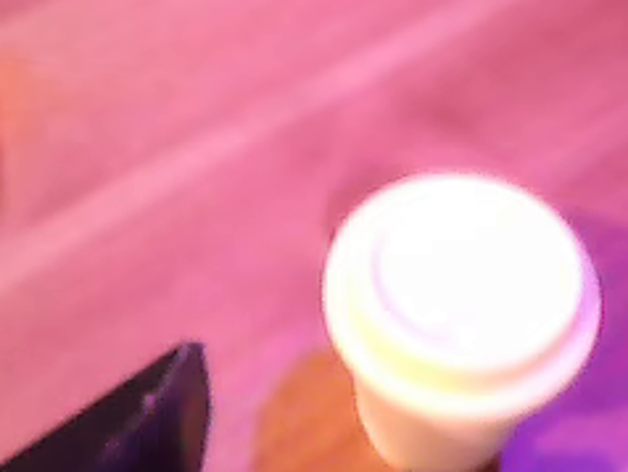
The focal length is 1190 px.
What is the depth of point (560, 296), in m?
0.157
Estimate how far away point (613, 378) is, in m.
0.197
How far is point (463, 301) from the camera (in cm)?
15.5
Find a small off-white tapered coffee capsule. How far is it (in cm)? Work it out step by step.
Location: (457, 315)
Edge pixels: (343, 360), (591, 269)
Size in pixels = sqrt((591 - 343)**2 + (360 - 269)**2) = 264 px
Physical size ~ 3.5 cm
Depth = focal length * physical size / size in pixels = 1190 * 3.5 / 264 = 15.8 cm
